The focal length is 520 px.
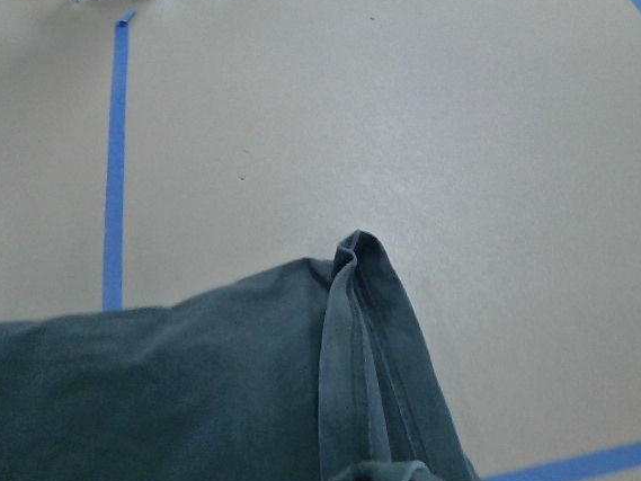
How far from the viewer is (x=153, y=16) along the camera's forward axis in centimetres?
39.1

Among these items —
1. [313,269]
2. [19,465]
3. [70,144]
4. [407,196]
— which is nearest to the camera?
[19,465]

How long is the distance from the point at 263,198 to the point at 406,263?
91mm

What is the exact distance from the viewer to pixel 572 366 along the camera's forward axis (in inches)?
9.87

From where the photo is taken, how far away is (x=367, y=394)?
0.232 m

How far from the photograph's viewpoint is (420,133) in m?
0.331

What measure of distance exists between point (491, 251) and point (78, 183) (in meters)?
0.242

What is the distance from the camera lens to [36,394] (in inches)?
9.33

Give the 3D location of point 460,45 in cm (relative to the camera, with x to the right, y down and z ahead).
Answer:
(10.2, -14.3, 37.7)

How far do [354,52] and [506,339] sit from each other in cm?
22.8

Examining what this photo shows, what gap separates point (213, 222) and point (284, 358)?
0.306ft

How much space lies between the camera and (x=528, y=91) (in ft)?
1.152

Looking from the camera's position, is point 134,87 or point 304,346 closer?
point 304,346

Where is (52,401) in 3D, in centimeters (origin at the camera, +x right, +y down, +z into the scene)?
(-11.9, 7.1, 23.5)

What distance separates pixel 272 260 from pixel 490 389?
12.8 cm

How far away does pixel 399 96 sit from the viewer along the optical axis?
1.146 feet

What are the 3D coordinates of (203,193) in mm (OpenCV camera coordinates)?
(-68, -28, 307)

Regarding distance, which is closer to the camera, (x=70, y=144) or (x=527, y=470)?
(x=527, y=470)

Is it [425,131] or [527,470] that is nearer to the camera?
[527,470]

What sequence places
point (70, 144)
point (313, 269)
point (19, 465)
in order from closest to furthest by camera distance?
point (19, 465) → point (313, 269) → point (70, 144)

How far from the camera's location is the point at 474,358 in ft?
0.830

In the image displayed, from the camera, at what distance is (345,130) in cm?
33.3

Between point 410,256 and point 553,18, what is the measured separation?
24.8 centimetres
